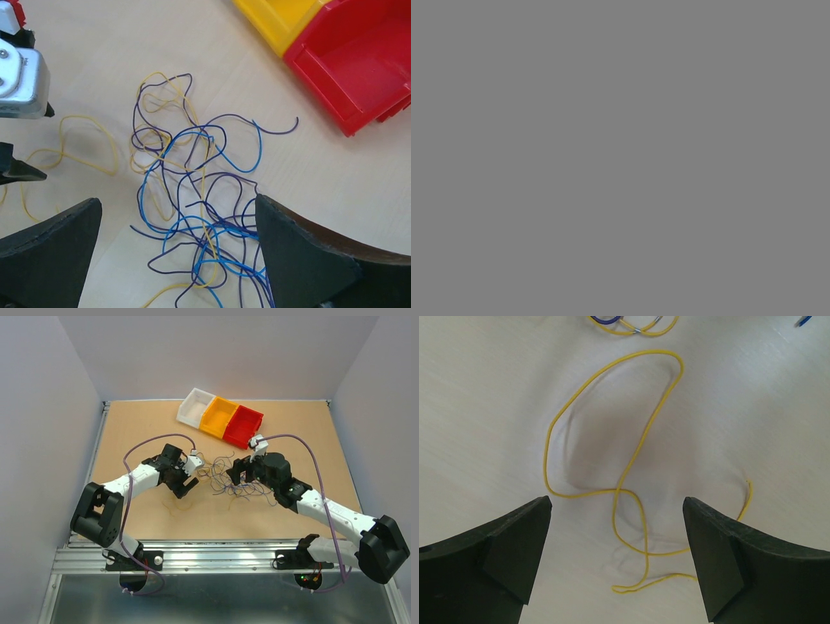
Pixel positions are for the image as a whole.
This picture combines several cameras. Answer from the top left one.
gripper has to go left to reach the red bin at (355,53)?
nope
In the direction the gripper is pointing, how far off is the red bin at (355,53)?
That'd be 0.240 m.
